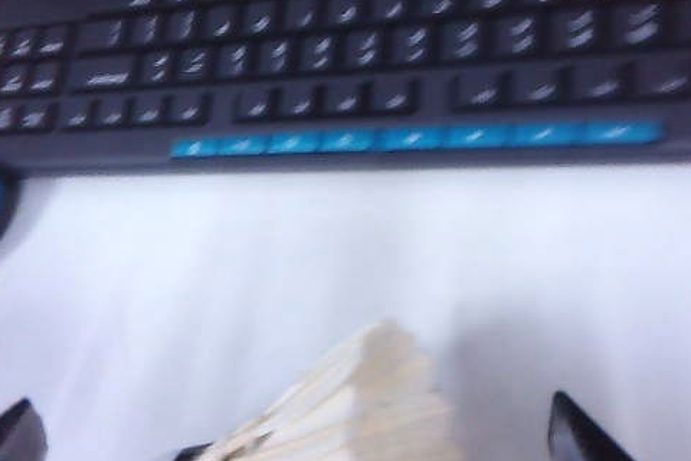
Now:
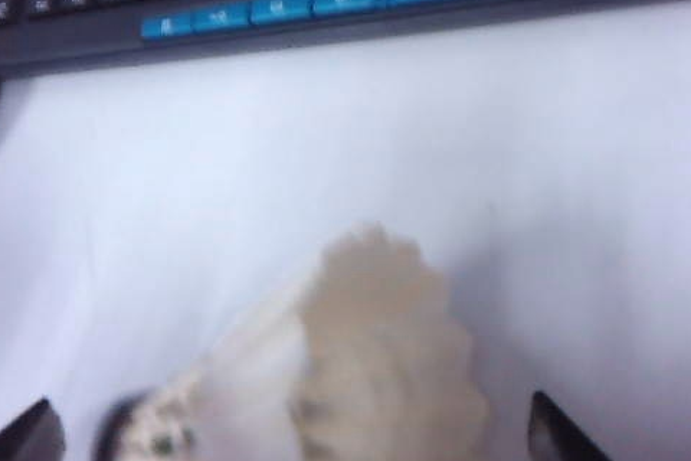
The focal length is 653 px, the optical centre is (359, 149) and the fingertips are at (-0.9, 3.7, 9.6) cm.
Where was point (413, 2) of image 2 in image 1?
[401, 149]
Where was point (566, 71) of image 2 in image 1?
[514, 208]
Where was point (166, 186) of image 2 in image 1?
[189, 278]
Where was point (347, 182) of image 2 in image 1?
[347, 281]
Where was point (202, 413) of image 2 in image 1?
[266, 454]
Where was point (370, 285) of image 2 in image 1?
[395, 362]
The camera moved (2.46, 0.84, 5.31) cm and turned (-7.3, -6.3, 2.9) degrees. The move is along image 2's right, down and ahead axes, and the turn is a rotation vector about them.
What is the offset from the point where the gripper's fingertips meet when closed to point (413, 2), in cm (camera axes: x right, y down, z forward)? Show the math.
In image 1: (401, 149)
Lens distortion: small
Corrected for the turn = (401, 149) rotated by (7.3, 6.3, -2.9) degrees = (472, 61)
Shift in x = 472 − 413 = 59 px
Pixels from centre = 472 − 359 = 113 px
Depth = (focal length × move right − pixels from centre × move ahead) / shift = (653 × 2.46 − 113 × 5.31) / 59 = (1606.38 − 600.03) / 59 = 1006.35 / 59 = 17.1 cm
Right of the camera = (x − centre x) × depth / focal length = (413 − 359) × 17.1 / 653 = 1.4 cm
Down from the camera = (y − centre y) × depth / focal length = (2 − 149) × 17.1 / 653 = -3.8 cm
From the fingertips = (right, down, depth) − fingertips = (1.4, -3.8, 17.1) − (-0.9, 3.7, 9.6) = (2.3, -7.5, 7.5) cm
Is that point where the fingertips would close? no
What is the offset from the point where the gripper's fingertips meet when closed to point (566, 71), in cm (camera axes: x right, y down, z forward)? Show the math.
In image 1: (514, 208)
Lens distortion: small
Corrected for the turn = (514, 208) rotated by (7.3, 6.3, -2.9) degrees = (593, 115)
Shift in y = 115 − 71 = 44 px
Pixels from centre = 115 − 149 = -34 px
Depth = (focal length × move down − pixels from centre × move ahead) / shift = (653 × 0.84 − (-34) × 5.31) / 44 = (548.52 − (-180.54)) / 44 = 729.06 / 44 = 16.6 cm
Right of the camera = (x − centre x) × depth / focal length = (566 − 359) × 16.6 / 653 = 5.3 cm
Down from the camera = (y − centre y) × depth / focal length = (71 − 149) × 16.6 / 653 = -2.0 cm
From the fingertips = (right, down, depth) − fingertips = (5.3, -2.0, 16.6) − (-0.9, 3.7, 9.6) = (6.2, -5.7, 7.0) cm
Is that point where the fingertips would close? no
